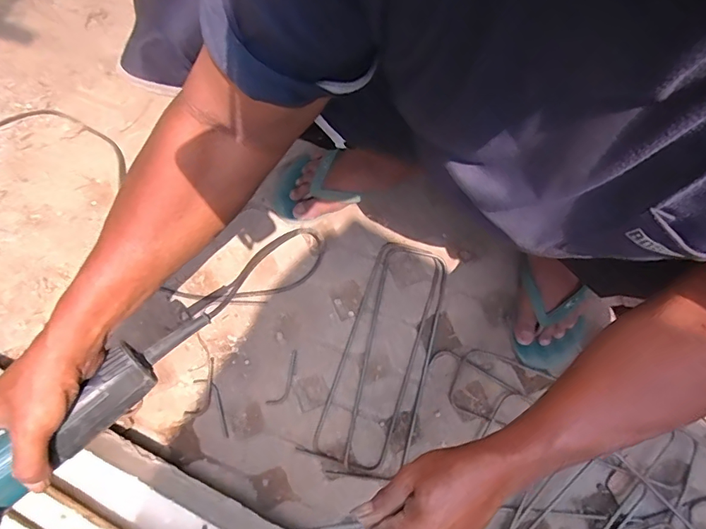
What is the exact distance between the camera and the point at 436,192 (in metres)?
0.76

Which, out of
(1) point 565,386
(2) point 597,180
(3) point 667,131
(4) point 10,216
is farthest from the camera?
(4) point 10,216

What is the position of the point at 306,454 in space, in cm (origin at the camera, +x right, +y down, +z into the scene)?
(-6.9, 28.4, 68.4)

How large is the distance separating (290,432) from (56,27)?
0.84 meters

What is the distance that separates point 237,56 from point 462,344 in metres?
0.56

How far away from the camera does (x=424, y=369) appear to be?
0.71 meters

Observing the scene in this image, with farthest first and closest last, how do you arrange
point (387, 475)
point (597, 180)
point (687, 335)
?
point (387, 475) → point (687, 335) → point (597, 180)

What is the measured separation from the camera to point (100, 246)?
0.38m

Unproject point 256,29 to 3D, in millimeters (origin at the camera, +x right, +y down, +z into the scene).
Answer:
(-54, -132, 258)

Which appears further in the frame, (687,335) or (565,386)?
(565,386)

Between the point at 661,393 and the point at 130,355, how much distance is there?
0.46 metres

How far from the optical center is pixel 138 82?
392 mm

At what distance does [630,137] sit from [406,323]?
0.51 metres

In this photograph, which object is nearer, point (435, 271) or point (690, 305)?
point (690, 305)

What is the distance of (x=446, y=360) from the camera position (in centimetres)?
70.8

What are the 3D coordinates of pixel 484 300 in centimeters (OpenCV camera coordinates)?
(21.0, 5.7, 72.9)

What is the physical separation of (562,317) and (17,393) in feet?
2.17

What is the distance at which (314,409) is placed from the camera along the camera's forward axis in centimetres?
70.1

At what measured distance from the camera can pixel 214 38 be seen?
0.28 meters

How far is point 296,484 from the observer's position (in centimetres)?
67.8

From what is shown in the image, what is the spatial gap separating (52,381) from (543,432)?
40.8 cm

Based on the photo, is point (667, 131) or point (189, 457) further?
point (189, 457)

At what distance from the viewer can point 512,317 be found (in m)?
0.72
